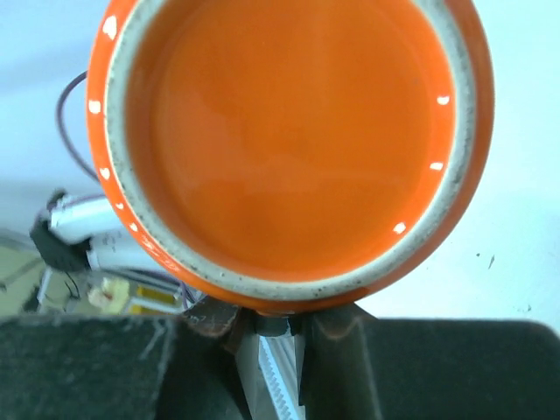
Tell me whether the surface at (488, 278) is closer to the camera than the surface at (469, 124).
no
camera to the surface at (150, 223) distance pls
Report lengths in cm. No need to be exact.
It's about 8 cm away.
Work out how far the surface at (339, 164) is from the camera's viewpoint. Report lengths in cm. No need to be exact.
Roughly 8 cm from the viewpoint.
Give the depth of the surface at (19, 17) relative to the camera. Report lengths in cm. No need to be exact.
Depth: 66 cm.
